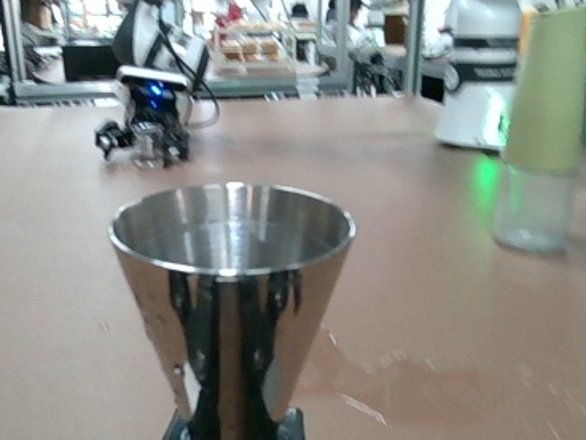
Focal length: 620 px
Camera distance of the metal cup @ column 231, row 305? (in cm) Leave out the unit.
10.3
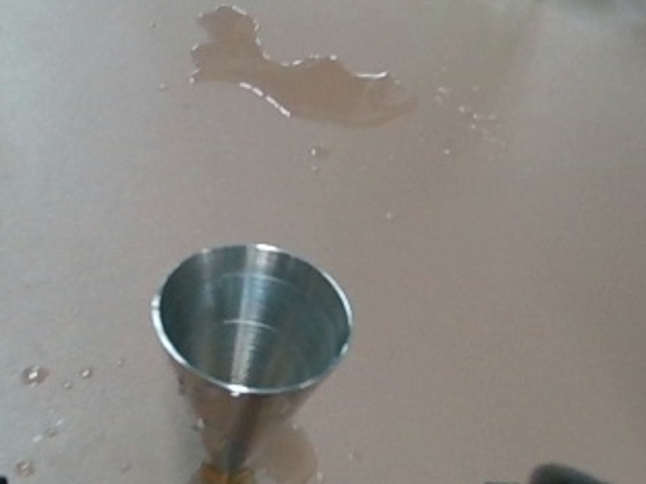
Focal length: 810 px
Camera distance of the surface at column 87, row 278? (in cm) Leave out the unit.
35.2
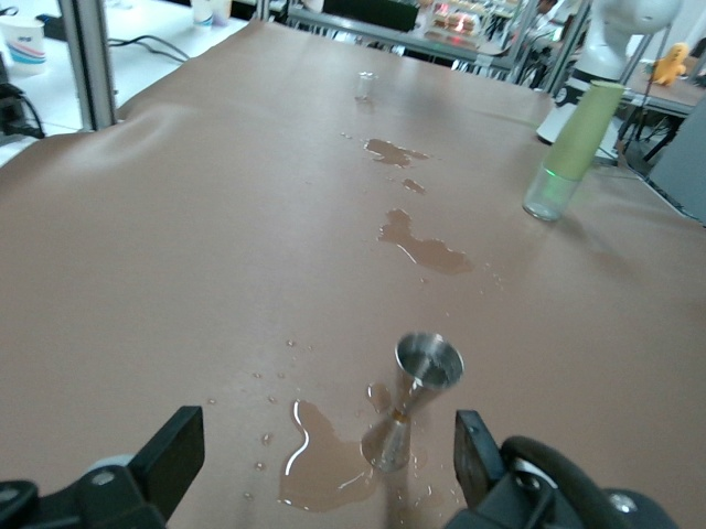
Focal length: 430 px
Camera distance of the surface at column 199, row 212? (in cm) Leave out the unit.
56.9
